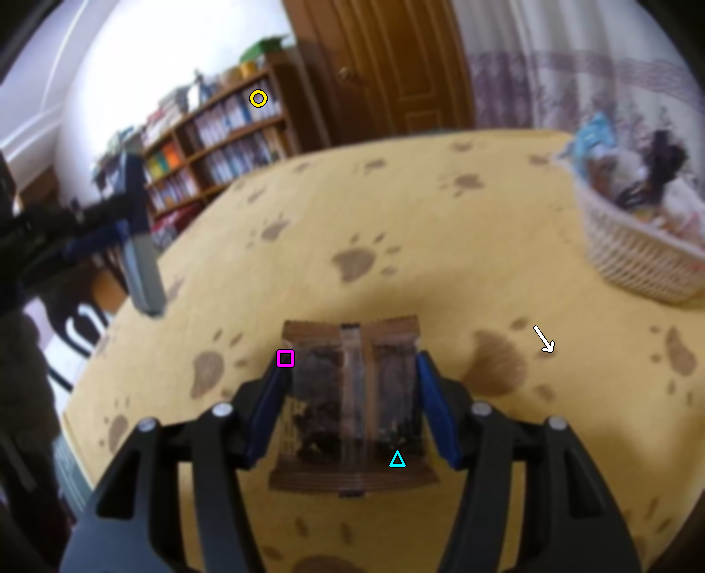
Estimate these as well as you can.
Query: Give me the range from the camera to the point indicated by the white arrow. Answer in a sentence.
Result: I'd estimate 129 mm.
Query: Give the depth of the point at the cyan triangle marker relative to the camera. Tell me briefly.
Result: 85 mm or so.
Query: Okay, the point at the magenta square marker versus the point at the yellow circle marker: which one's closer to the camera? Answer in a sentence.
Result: The closer one is the point at the magenta square marker.
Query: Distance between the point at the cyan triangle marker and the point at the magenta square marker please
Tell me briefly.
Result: Close to 59 mm.
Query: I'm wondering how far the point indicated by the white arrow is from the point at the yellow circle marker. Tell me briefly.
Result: 1505 mm
